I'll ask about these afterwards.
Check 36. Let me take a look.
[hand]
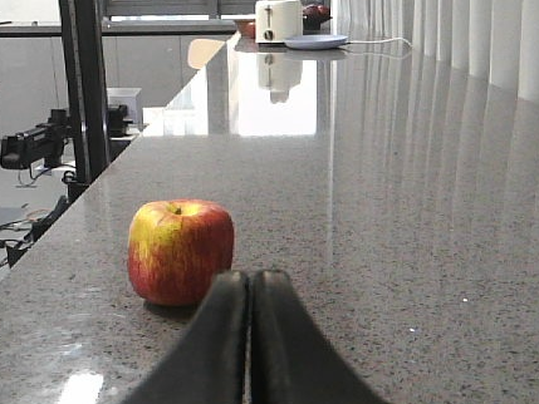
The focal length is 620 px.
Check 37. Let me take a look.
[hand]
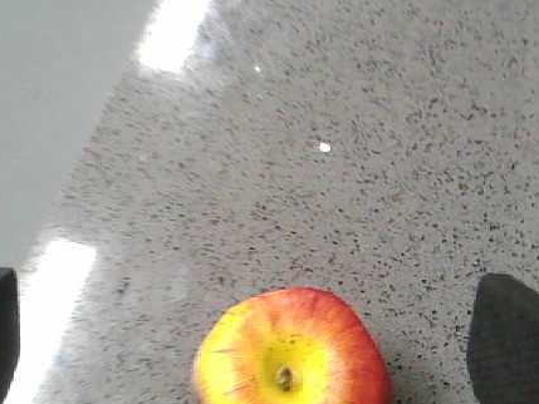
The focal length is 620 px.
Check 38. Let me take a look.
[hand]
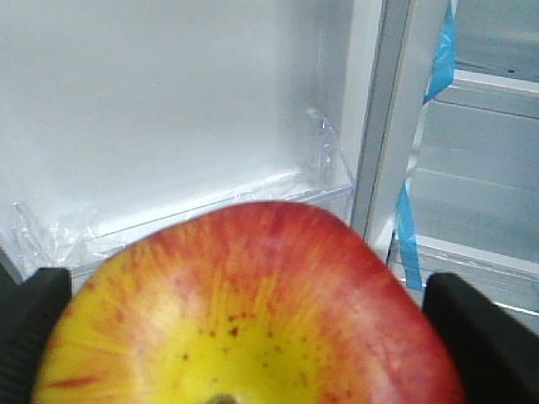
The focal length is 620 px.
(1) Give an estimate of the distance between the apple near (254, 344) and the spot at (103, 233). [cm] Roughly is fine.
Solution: approximately 48 cm
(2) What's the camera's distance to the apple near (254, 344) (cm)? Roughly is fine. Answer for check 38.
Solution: approximately 9 cm
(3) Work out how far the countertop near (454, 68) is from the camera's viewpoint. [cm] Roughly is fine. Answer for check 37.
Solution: approximately 36 cm
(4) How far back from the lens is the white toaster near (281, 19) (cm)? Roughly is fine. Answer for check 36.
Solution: approximately 230 cm
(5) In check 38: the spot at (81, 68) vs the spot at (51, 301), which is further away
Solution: the spot at (81, 68)
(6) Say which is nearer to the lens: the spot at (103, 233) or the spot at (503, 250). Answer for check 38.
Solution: the spot at (103, 233)
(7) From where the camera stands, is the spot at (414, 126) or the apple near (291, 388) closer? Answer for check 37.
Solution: the apple near (291, 388)
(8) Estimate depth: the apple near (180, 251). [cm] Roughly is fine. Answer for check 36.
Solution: approximately 39 cm
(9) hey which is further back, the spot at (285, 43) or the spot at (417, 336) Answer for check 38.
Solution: the spot at (285, 43)
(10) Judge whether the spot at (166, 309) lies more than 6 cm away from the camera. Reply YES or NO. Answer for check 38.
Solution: YES
